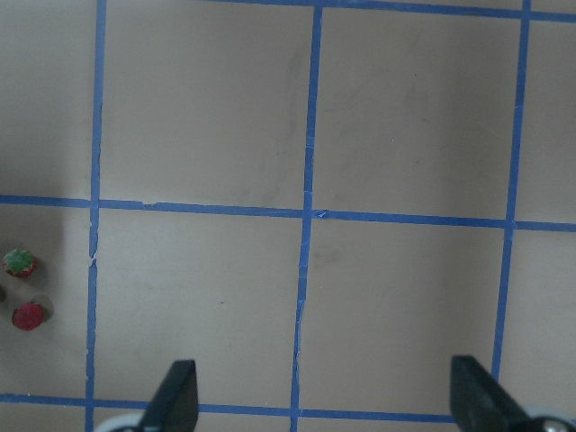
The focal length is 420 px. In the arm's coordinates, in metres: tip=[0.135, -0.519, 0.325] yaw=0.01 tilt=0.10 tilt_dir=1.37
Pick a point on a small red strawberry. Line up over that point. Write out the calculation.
Small red strawberry: at (19, 263)
Going straight down, the gripper lands at: (297, 265)
Error right in the picture ~ -0.305 m
Error up in the picture ~ 0.012 m
Picture right, in the arm's axes = (cos(yaw), sin(yaw)) = (cos(0.01), sin(0.01)) = (1.000, 0.010)
Picture up, in the arm's axes = (-sin(yaw), cos(yaw)) = (-0.010, 1.000)
Move = error right * picture right + error up * picture up = -0.305 * (1.000, 0.010) + 0.012 * (-0.010, 1.000) = (-0.305, 0.009) m
Target = tip + move = (0.135, -0.519) + (-0.305, 0.009) = (-0.170, -0.510) m
Distance to move = sqrt((-0.305)**2 + 0.009**2) = 0.305 m
Lined up already (within 0.02 m)? 0.305 >= 0.02, so no
